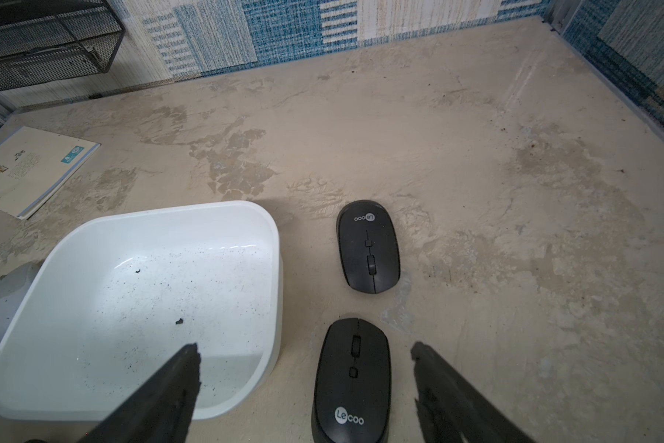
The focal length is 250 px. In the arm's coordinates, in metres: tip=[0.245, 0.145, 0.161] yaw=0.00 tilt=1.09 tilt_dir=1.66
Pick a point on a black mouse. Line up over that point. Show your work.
Black mouse: pixel (352, 382)
Going straight down, the gripper lands at: (333, 385)
Offset right in the picture: about 0.015 m
Offset up in the picture: about 0.002 m
Picture right, in the arm's axes = (cos(yaw), sin(yaw)) = (cos(0.00), sin(0.00)) = (1.000, 0.000)
Picture up, in the arm's axes = (-sin(yaw), cos(yaw)) = (0.000, 1.000)
Move = offset right * picture right + offset up * picture up = 0.015 * (1.000, 0.000) + 0.002 * (0.000, 1.000) = (0.015, 0.002) m
New position = tip + move = (0.245, 0.145) + (0.015, 0.002) = (0.260, 0.147) m
Distance to move = sqrt(0.015^2 + 0.002^2) = 0.015 m
Lined up before moving (within 0.02 m)? 0.015 < 0.02, so yes
